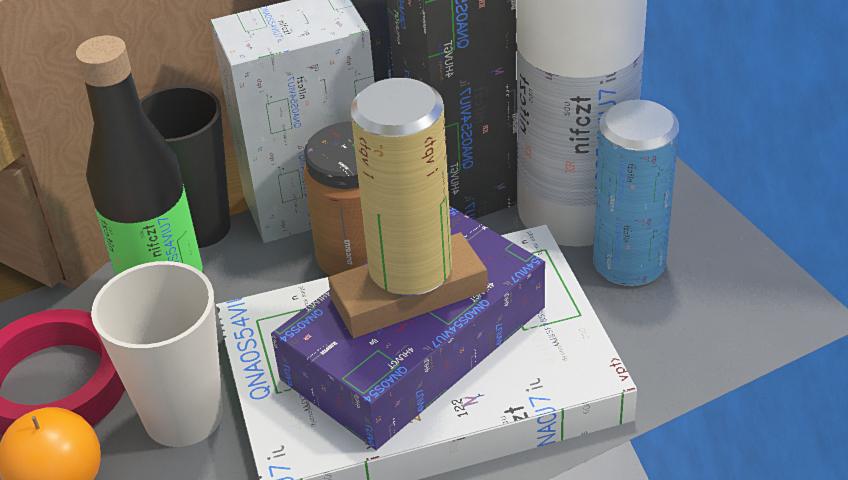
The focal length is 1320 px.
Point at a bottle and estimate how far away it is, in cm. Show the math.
Location: (132, 167)
Edges: (86, 170), (172, 149)
Span in pixels = sqrt((172 - 86)**2 + (170 - 149)**2) = 89 px
Actual span ~ 5.6 cm
Distance = focal length * actual span / span in pixels = 1320 * 5.6 / 89 = 83.1 cm
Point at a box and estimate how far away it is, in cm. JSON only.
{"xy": [391, 308], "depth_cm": 82.4}
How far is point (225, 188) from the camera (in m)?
0.995
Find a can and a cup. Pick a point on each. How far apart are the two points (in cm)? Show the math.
Can: pixel (634, 191), depth ~ 89.1 cm
Cup: pixel (195, 154), depth ~ 94.4 cm
Difference across the image ~ 30.7 cm
Depth difference = 94.4 - 89.1 = 5.3 cm
Straight-line distance = sqrt(difference across the image**2 + depth difference**2) = sqrt(30.7**2 + 5.3**2) = 31.2 cm
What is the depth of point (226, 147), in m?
1.085
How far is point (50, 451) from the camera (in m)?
0.804
